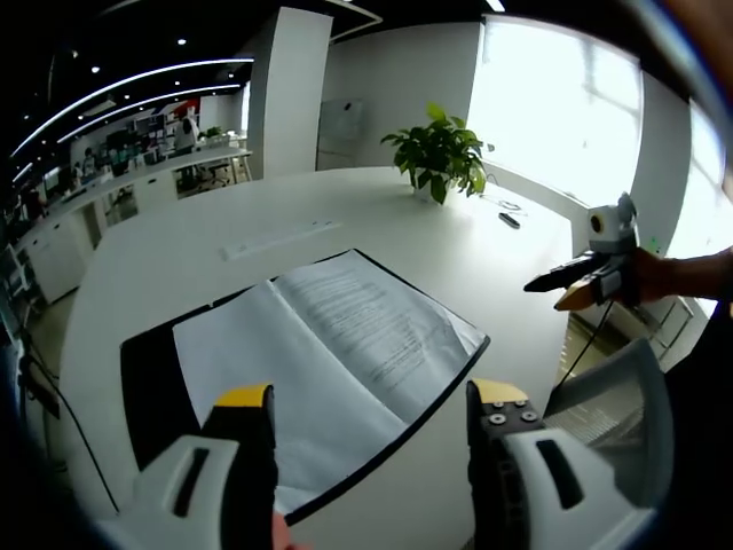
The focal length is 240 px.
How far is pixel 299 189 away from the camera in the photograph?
843 millimetres

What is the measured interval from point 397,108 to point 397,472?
10.130 ft

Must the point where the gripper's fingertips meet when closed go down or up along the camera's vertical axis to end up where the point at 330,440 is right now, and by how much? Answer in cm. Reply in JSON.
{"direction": "down", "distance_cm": 10.2}

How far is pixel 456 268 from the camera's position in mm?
491

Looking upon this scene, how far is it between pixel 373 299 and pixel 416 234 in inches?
11.82

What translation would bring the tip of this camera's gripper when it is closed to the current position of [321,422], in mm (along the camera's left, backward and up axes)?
(53, -92, -89)

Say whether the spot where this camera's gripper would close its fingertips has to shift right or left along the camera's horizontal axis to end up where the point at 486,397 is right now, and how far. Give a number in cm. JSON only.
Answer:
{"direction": "right", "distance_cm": 4.5}

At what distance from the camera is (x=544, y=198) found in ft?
5.66

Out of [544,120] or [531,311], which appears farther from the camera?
[544,120]

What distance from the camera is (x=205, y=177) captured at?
328.6 cm

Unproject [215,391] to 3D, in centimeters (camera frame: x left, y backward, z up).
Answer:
(17.7, -21.2, -13.3)

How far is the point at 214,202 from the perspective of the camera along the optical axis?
694 millimetres

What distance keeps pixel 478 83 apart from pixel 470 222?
2.16 metres

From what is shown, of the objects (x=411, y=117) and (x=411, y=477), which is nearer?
(x=411, y=477)

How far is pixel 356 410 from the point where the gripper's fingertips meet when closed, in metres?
0.14

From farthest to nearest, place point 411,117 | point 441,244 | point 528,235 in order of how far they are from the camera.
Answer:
point 411,117 → point 528,235 → point 441,244

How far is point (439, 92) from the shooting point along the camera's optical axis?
6.525ft

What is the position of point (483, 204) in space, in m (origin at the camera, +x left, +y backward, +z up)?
(-0.534, -1.012, 0.333)

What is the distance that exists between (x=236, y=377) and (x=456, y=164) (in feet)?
2.56

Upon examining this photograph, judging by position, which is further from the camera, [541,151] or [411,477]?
[541,151]

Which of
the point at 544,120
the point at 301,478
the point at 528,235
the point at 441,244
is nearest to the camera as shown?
the point at 301,478

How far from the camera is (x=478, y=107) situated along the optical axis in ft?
6.03

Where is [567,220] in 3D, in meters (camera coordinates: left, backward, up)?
(-1.391, -1.248, 0.387)

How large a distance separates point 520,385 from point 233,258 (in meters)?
0.55

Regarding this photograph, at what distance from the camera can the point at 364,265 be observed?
453mm

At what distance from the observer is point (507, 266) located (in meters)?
0.54

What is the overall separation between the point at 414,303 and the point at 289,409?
240 mm
